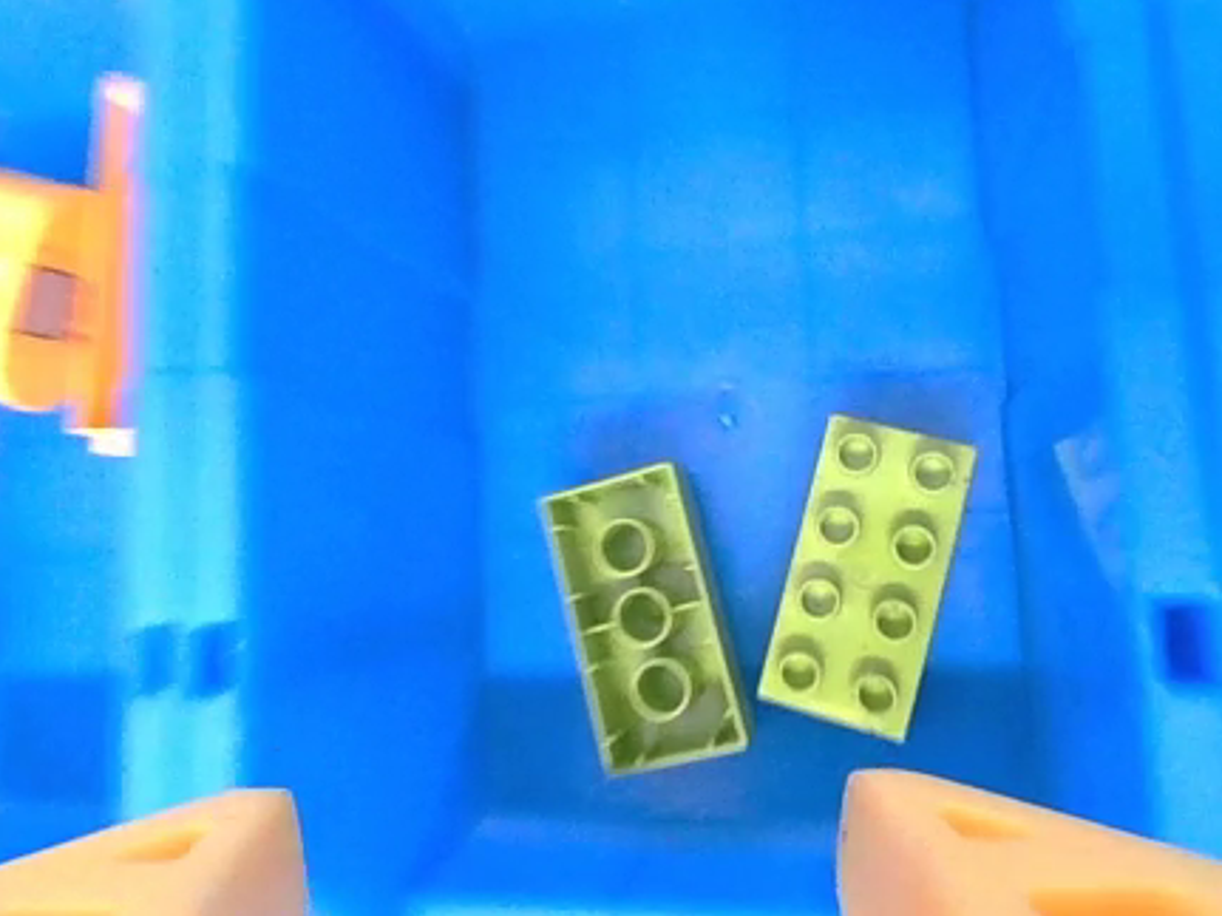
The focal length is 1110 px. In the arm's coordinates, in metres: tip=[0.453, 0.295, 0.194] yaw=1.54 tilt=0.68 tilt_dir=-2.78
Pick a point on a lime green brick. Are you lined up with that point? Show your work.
Lime green brick: at (662, 693)
Where the gripper would land, going straight down: (780, 698)
Offset right in the image ≈ -0.026 m
Offset up in the image ≈ 0.001 m
Image right, in the arm's axes = (cos(yaw), sin(yaw)) = (cos(1.54), sin(1.54)) = (0.031, 1.000)
Image up, in the arm's axes = (-sin(yaw), cos(yaw)) = (-1.000, 0.031)
Move = offset right * image right + offset up * image up = -0.026 * (0.031, 1.000) + 0.001 * (-1.000, 0.031) = (-0.002, -0.026) m
Goal = tip + move = (0.453, 0.295) + (-0.002, -0.026) = (0.451, 0.269) m
Length of the move = sqrt((-0.002)^2 + (-0.026)^2) = 0.026 m
Lined up (within 0.02 m)? 0.026 >= 0.02, so no
